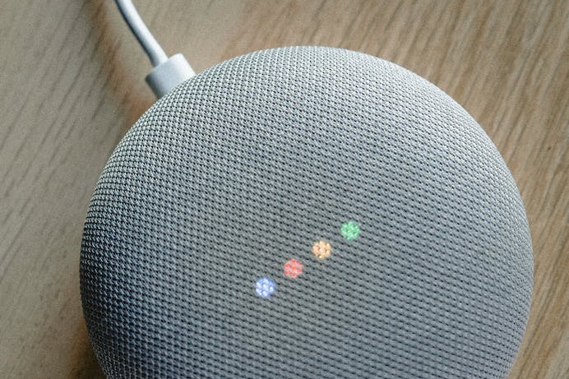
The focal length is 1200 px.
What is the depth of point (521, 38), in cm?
33.5
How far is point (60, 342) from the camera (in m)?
0.32
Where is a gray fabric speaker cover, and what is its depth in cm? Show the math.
Position in the image: (305, 271)
Opposite edges: (80, 261), (529, 278)
Span in pixels = √((529 − 80)² + (278 − 261)²) = 449 px
Physical span ≈ 9.8 cm
Distance = focal length × physical span / span in pixels = 1200 × 9.8 / 449 = 26.2 cm
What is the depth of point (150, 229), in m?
0.27
